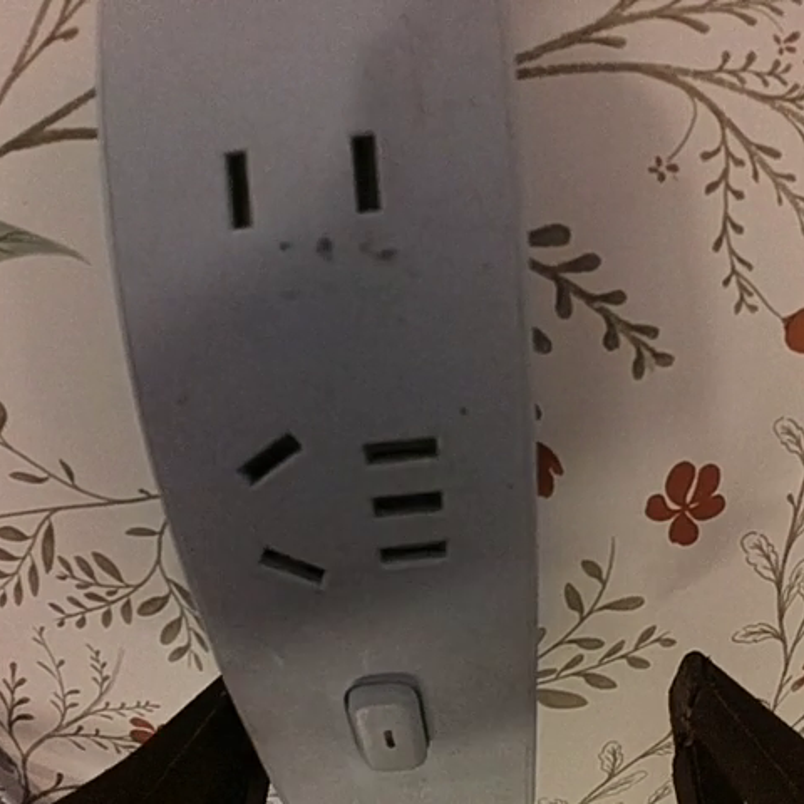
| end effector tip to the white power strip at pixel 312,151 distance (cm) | 8.9 |
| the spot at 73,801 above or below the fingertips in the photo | below |
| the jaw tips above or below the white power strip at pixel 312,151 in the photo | below |
